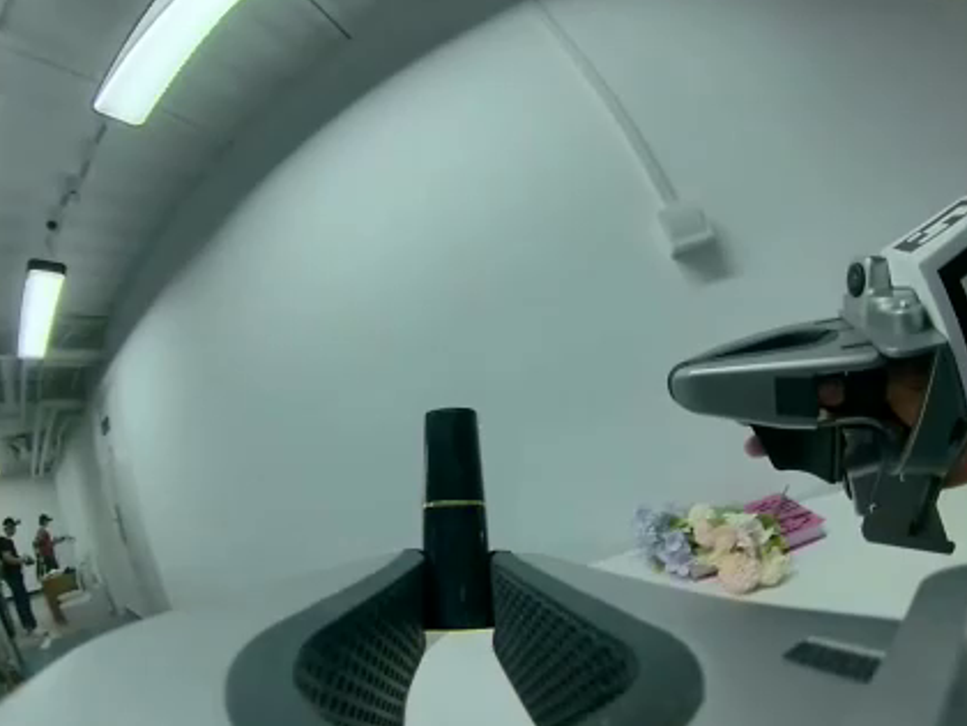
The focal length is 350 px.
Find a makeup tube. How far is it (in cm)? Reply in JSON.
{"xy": [452, 489], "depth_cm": 11.1}
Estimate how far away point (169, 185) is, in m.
1.241
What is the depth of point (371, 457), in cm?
89.0
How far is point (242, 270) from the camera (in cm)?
112.2
